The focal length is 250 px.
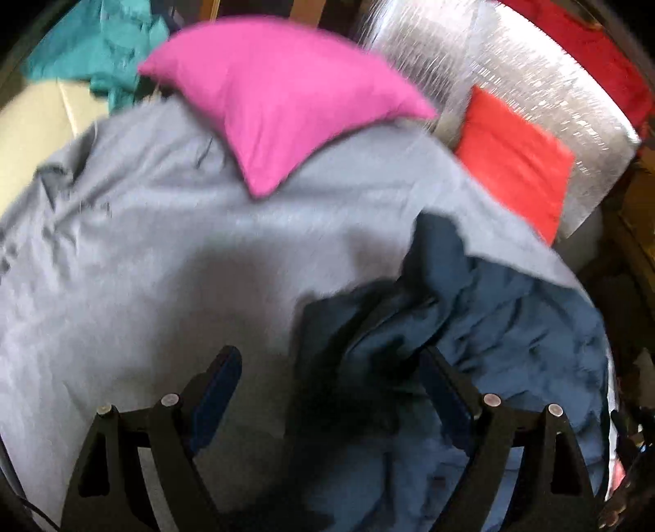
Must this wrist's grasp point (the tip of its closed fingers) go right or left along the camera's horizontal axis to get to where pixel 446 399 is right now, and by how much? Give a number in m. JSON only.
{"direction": "right", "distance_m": 0.046}

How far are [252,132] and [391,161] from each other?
0.204m

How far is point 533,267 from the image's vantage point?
32.1 centimetres

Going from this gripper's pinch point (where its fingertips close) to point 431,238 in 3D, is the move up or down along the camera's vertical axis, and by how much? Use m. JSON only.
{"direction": "up", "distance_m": 0.060}

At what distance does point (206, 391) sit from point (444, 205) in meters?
0.368

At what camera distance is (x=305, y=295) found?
7.80 inches

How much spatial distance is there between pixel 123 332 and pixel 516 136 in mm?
841

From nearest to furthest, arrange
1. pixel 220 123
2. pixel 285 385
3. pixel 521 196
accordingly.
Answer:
pixel 285 385 → pixel 220 123 → pixel 521 196

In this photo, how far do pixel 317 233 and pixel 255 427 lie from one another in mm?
179

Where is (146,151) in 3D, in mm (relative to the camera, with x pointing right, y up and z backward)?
(-240, 172, -238)

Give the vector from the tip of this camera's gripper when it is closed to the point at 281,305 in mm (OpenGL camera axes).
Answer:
(-34, 16, -56)

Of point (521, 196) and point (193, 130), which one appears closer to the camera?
point (193, 130)

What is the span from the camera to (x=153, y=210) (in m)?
0.208

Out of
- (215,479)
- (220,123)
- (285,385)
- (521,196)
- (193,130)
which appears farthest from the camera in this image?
(521,196)

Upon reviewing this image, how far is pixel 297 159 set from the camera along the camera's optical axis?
231 mm

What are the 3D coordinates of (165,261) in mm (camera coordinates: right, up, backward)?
(-133, 16, -177)

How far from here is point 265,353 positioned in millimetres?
161

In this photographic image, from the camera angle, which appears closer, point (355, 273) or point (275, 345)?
point (275, 345)

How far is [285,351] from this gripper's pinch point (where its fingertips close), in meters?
0.048

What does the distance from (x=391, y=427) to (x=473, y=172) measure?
1.930 feet

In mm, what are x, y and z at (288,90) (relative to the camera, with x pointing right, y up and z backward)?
(-38, 186, -193)

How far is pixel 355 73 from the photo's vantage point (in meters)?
0.225

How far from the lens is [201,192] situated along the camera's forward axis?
0.779ft

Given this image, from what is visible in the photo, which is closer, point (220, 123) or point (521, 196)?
point (220, 123)

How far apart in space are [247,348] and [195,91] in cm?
26.6

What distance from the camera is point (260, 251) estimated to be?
210 millimetres

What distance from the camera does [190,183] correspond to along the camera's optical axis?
0.808 ft
